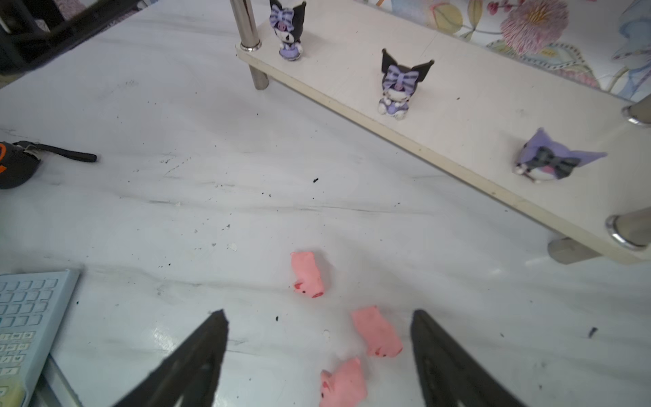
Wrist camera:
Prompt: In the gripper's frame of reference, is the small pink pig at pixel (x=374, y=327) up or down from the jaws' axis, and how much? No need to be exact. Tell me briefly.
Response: It's 108 mm down in the gripper's frame.

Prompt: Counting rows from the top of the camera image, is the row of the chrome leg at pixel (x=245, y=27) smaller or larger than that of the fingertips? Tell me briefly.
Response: The row number is smaller for the chrome leg at pixel (x=245, y=27).

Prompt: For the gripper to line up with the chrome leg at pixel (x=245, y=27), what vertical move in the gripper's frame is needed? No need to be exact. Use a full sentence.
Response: Measured in the wrist cam image, the chrome leg at pixel (x=245, y=27)'s vertical distance from the end effector's aim line is 134 mm up.

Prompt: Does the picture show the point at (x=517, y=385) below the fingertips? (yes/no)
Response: Yes.

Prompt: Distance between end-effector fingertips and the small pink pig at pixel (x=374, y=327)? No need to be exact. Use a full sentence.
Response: Distance from the claw tips to the small pink pig at pixel (x=374, y=327) is estimated at 140 mm.

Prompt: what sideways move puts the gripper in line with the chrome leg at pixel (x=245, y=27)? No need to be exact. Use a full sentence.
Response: The horizontal offset in the image from the tool tip to the chrome leg at pixel (x=245, y=27) is 90 mm left.

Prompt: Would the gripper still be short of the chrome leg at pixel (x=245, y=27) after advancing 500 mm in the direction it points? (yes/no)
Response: No

